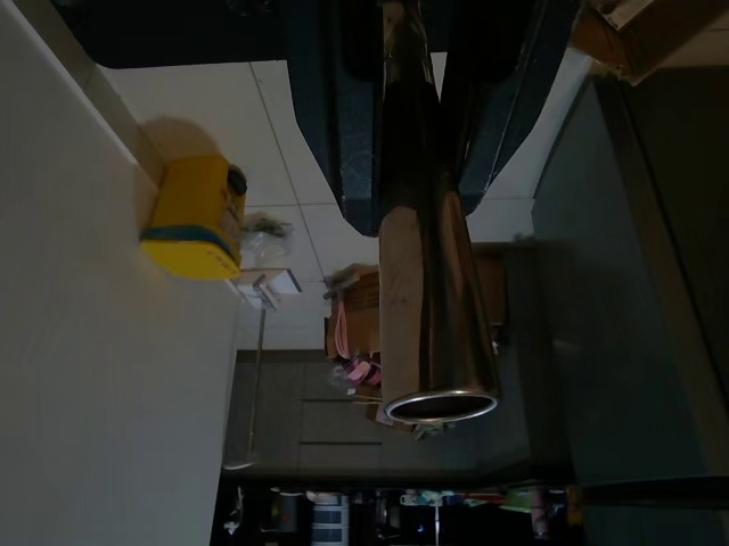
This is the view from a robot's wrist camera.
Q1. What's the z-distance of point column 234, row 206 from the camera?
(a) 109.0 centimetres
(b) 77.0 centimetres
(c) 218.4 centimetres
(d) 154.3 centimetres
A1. a

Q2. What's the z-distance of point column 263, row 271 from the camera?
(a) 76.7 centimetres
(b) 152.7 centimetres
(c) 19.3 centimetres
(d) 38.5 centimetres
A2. b

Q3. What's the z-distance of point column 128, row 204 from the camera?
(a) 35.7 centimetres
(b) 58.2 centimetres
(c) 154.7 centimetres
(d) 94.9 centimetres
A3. d

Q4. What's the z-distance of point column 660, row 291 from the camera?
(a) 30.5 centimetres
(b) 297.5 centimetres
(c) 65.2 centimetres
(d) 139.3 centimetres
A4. c

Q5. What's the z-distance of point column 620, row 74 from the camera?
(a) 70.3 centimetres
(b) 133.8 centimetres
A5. a

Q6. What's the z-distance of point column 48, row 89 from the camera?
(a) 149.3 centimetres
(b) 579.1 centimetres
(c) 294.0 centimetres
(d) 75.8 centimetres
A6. d

